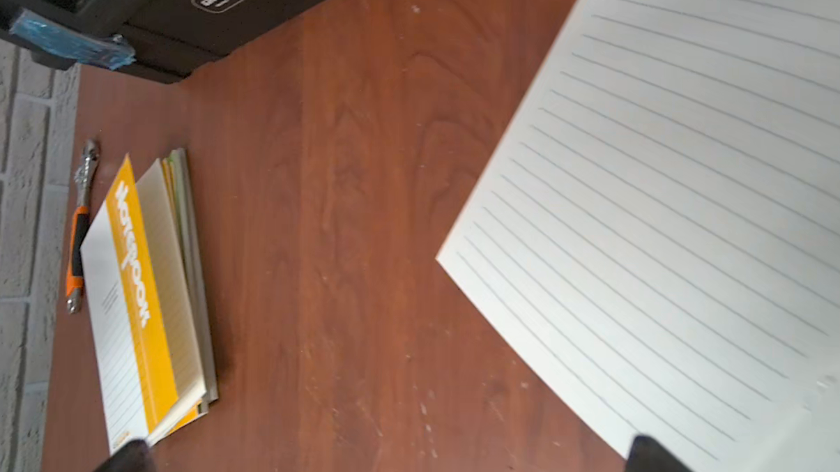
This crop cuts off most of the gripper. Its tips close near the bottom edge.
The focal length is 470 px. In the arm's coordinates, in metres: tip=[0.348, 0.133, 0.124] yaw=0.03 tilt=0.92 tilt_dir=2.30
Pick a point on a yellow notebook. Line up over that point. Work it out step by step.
Yellow notebook: at (145, 309)
Spot straight below the gripper: (585, 389)
Gap right in the image ≈ -0.338 m
Gap up in the image ≈ 0.020 m
Image right, in the arm's axes = (cos(yaw), sin(yaw)) = (cos(0.03), sin(0.03)) = (1.000, 0.030)
Image up, in the arm's axes = (-sin(yaw), cos(yaw)) = (-0.030, 1.000)
Move = gap right * image right + gap up * image up = -0.338 * (1.000, 0.030) + 0.020 * (-0.030, 1.000) = (-0.339, 0.010) m
Target = tip + move = (0.348, 0.133) + (-0.339, 0.010) = (0.009, 0.143) m
Distance to move = sqrt((-0.339)^2 + 0.010^2) = 0.339 m
Lined up before moving (within 0.02 m)? 0.339 >= 0.02, so no
